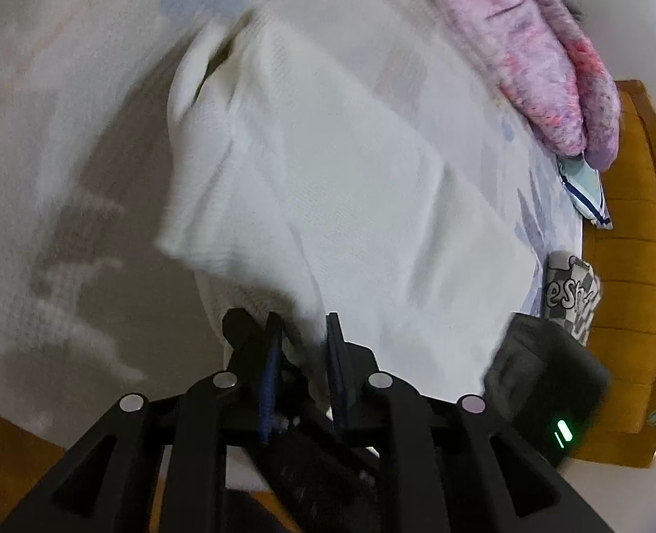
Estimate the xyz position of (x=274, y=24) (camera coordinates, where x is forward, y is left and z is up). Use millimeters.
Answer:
(167, 35, 175)

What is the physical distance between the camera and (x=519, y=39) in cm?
41.5

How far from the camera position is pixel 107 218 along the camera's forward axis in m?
0.162

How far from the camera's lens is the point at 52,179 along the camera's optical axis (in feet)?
0.443

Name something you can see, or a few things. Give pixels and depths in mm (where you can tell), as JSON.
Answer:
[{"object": "large white knitted garment", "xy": [343, 183], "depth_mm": 258}, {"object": "pale patterned bed sheet", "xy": [28, 123]}, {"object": "checkered printed cloth", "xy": [570, 293]}]

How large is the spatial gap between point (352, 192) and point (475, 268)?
20.1 centimetres

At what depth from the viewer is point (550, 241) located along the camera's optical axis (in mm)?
661

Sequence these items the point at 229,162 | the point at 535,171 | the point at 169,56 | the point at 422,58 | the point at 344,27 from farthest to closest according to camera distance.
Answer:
the point at 535,171 > the point at 422,58 > the point at 344,27 > the point at 169,56 > the point at 229,162

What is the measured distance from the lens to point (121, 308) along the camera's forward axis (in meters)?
0.171

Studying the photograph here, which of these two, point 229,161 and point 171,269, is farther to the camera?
point 171,269

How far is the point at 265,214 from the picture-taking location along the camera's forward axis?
140 mm

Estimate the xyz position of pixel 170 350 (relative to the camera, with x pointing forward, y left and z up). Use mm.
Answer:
(192, 111, -62)

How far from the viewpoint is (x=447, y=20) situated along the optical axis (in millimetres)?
389

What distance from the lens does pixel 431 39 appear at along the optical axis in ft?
1.171

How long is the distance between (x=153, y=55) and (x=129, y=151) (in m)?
0.082

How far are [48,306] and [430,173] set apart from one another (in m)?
0.382

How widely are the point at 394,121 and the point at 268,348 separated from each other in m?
0.273

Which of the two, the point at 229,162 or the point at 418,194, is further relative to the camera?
the point at 418,194
